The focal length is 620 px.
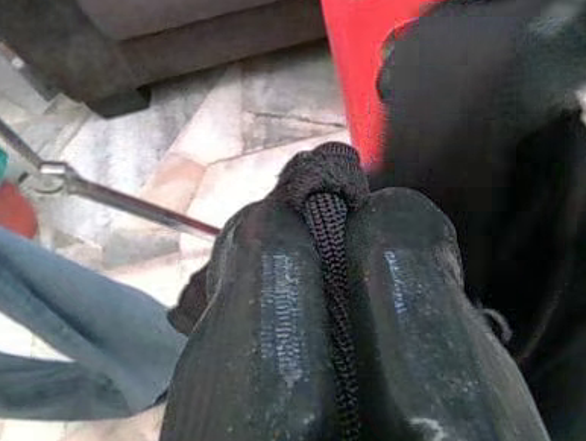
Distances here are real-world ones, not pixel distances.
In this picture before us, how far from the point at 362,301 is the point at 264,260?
12 mm

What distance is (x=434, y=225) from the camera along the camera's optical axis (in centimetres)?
7.9

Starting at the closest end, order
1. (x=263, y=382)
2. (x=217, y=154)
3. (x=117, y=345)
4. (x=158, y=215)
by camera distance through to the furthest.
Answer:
(x=263, y=382)
(x=117, y=345)
(x=158, y=215)
(x=217, y=154)

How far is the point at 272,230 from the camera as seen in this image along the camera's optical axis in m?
0.077

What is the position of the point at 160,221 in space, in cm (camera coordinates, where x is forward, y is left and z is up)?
(91.1, 20.1, -0.1)

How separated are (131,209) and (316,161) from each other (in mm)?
818

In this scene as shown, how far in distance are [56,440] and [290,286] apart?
3.219 feet

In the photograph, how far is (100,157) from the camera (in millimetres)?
1212

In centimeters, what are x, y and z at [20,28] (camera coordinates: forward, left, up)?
(105.4, 48.9, 34.3)

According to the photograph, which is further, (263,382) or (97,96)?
(97,96)

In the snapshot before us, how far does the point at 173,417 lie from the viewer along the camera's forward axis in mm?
62

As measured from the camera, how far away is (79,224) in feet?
3.718

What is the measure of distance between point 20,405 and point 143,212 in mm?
299

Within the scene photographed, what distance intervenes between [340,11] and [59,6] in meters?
0.560

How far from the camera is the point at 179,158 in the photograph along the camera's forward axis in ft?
3.791

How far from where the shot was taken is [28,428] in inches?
37.20

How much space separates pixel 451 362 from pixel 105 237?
1.099 metres

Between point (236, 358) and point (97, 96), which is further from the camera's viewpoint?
point (97, 96)

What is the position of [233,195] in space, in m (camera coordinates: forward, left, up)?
(1.074, 0.108, 0.044)

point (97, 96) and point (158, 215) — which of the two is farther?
point (97, 96)

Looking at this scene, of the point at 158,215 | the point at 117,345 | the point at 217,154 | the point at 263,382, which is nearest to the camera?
the point at 263,382

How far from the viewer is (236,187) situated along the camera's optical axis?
3.546 feet

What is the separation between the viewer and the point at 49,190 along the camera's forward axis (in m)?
0.813
